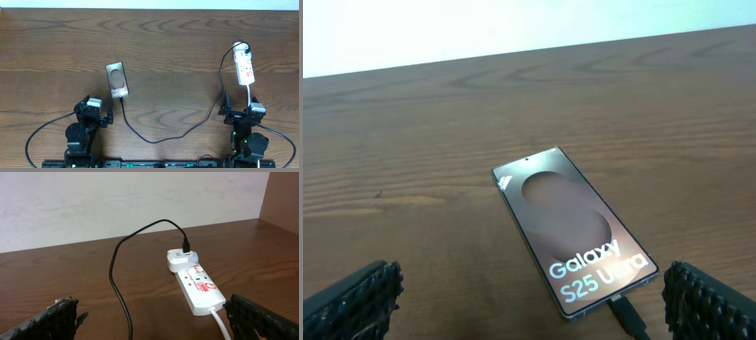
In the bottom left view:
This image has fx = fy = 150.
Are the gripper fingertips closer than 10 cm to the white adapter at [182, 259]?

No.

